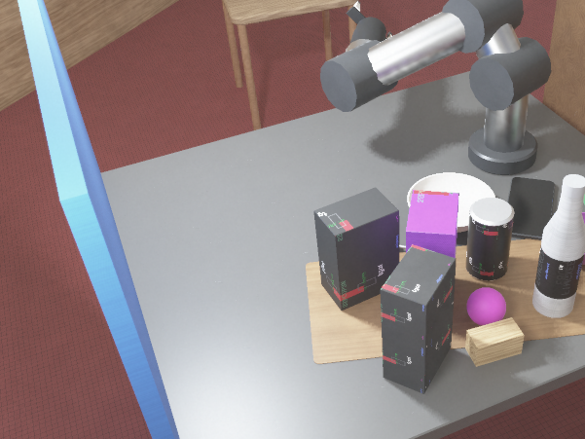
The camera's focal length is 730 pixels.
<question>At what distance from the camera does the box at (418, 317) appear?</question>
<answer>89.2 cm</answer>
<question>What is the Euclidean distance between the box at (418, 317) and the block at (493, 342)?</question>
<answer>16.1 cm</answer>
<question>what is distance of the point at (448, 333) to the camera</question>
<answer>100.1 cm</answer>
<question>Could you figure out which of the point at (386, 376) and the point at (432, 56) is farther away?</question>
<answer>The point at (432, 56)</answer>
<question>please estimate depth for the block at (493, 342)</question>
<answer>98.6 cm</answer>
<question>what depth is the point at (545, 270) at</question>
<answer>101.6 cm</answer>
<question>Please identify which of the point at (171, 235) and the point at (488, 230) is nearest the camera.</question>
<answer>The point at (488, 230)</answer>
